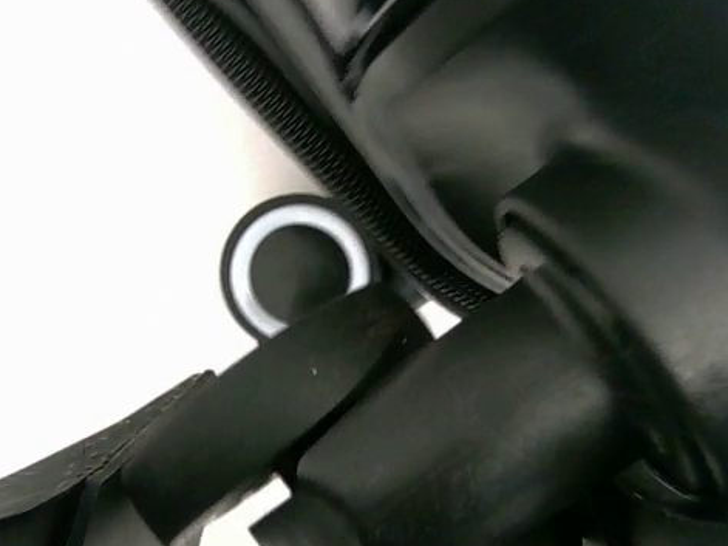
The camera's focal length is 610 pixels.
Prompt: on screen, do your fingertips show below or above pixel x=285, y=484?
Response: above

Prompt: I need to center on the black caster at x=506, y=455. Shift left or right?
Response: right

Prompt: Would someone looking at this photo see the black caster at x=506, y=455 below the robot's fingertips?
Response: yes

